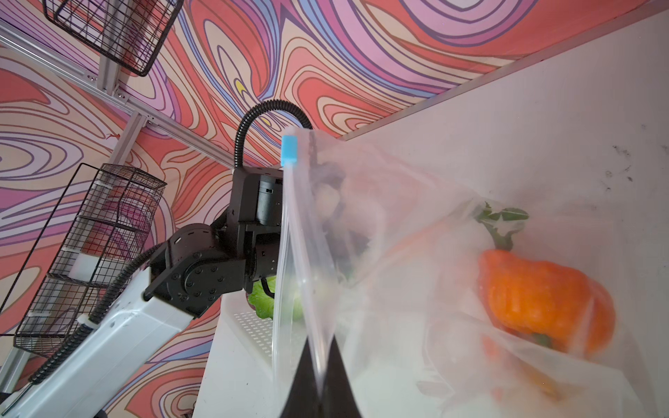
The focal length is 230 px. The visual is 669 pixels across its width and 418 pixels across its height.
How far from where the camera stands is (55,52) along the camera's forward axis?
1.799 feet

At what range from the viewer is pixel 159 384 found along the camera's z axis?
642 millimetres

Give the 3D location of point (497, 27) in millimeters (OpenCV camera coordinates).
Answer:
(260, -249, 343)

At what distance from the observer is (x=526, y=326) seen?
7.63 inches

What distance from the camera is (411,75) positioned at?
0.436 m

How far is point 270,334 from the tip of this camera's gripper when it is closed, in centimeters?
49.0

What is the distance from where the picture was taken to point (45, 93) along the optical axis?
1.815 feet

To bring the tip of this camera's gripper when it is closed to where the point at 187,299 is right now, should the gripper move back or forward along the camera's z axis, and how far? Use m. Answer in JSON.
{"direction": "forward", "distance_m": 0.131}

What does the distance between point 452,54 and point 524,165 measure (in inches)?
8.38

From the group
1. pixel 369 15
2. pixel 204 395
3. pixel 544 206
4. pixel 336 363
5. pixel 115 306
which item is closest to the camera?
pixel 336 363

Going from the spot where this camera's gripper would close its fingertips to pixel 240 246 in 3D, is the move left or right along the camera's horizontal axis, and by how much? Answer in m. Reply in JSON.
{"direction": "left", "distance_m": 0.086}

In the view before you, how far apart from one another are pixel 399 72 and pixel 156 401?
0.959 meters

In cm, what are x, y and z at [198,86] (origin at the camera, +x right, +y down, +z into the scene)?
(-30.4, -28.4, 58.2)

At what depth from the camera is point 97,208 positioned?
0.568 meters

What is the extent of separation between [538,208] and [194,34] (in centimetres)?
62.9

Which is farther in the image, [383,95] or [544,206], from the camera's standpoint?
[383,95]

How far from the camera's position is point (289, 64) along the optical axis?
476 millimetres

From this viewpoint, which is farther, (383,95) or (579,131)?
(383,95)

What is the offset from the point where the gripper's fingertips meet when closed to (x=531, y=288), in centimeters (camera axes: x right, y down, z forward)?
(17.6, 1.3, 10.0)

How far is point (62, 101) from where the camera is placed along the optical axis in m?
0.570

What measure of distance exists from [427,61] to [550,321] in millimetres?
394

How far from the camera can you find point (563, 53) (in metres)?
0.318

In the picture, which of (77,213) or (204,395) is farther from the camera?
(204,395)

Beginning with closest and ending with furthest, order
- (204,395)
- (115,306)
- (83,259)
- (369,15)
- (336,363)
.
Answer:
(336,363), (115,306), (369,15), (83,259), (204,395)

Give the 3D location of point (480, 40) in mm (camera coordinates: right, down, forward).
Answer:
(249, -243, 363)

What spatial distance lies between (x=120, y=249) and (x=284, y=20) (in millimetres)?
622

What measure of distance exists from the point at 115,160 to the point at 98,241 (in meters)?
0.201
